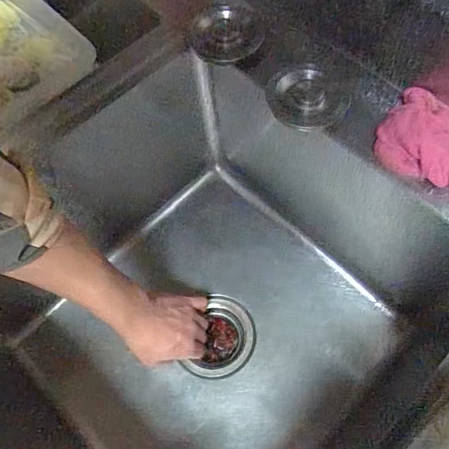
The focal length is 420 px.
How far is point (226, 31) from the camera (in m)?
0.459
